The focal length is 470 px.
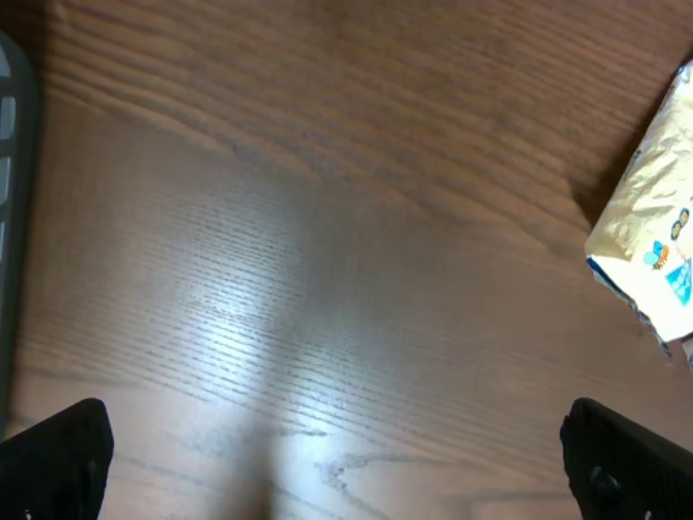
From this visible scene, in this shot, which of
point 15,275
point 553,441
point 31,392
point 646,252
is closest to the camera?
point 646,252

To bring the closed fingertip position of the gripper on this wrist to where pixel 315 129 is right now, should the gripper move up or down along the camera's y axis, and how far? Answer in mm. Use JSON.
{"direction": "up", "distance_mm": 115}

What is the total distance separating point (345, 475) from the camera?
37.0 centimetres

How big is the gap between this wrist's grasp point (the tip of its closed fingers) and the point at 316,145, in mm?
226

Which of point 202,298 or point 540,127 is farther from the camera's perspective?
point 202,298

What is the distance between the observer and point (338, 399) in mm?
349

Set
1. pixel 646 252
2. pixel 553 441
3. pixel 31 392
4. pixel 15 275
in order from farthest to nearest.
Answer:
pixel 553 441 → pixel 31 392 → pixel 15 275 → pixel 646 252

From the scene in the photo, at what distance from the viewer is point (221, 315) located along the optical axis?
1.061ft

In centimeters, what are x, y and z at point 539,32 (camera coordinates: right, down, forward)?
(11.5, -13.6, 28.2)

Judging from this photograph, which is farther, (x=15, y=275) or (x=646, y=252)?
(x=15, y=275)

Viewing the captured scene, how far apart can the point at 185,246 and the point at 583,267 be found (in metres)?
0.273

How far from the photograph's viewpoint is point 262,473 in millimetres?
365

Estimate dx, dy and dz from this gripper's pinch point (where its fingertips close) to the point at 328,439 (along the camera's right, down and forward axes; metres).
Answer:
(-0.010, 0.104, 0.264)

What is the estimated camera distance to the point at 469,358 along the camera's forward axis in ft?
1.132

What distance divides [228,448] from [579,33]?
370 millimetres

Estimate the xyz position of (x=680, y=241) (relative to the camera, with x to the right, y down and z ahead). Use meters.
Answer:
(0.190, -0.010, 0.271)

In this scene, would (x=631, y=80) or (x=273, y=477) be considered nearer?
(x=631, y=80)

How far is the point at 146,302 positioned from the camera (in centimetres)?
31.7

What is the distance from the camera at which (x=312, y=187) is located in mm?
301

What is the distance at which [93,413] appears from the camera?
0.090m

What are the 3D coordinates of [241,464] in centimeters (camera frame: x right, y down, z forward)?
(-8.2, 15.9, 36.1)

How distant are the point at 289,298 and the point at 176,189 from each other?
0.337 ft

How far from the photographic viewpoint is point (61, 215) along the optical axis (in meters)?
0.296

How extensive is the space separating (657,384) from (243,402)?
0.314 metres

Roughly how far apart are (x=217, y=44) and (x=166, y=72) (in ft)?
0.115

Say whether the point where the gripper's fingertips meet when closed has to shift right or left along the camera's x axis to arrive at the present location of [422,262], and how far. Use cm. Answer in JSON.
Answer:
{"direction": "right", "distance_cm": 5.5}

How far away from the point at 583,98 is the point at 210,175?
239 millimetres
